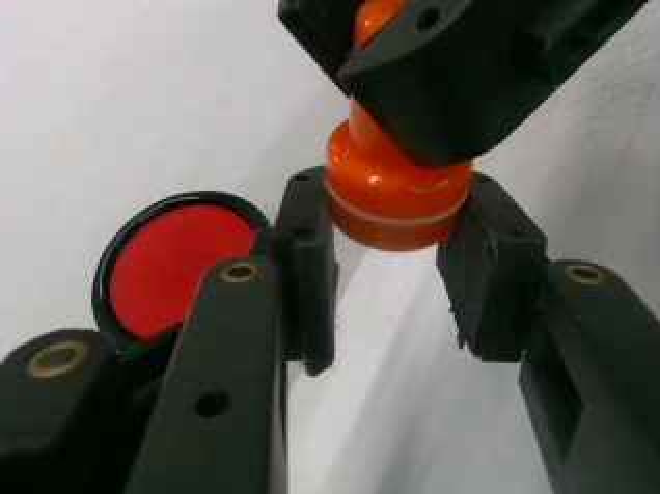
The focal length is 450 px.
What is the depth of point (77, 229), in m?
0.192
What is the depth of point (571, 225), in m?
0.171
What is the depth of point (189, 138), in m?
0.213
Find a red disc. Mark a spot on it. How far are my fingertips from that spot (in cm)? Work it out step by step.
Where the fingertips would meet: pixel (377, 229), depth ≈ 10.8 cm
Red disc: pixel (200, 233), depth ≈ 17.0 cm
Ahead = object depth - fingertip depth = 17.0 - 10.8 = 6.2 cm
Right of the fingertips ≈ -6.4 cm
Down from the fingertips ≈ -0.1 cm
Distance = sqrt(ahead^2 + right^2 + down^2) = sqrt(6.2^2 + (-6.4)^2 + (-0.1)^2) = 8.9 cm
